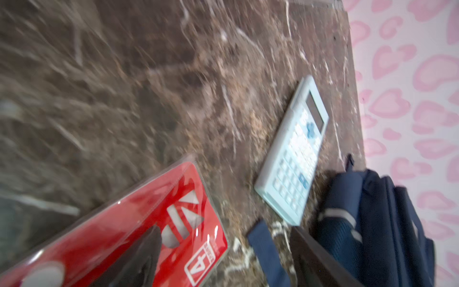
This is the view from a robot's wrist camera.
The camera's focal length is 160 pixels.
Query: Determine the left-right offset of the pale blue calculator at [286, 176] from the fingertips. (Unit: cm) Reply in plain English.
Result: I'd say 6.6 cm to the right.
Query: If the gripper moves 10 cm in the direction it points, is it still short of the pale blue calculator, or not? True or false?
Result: False
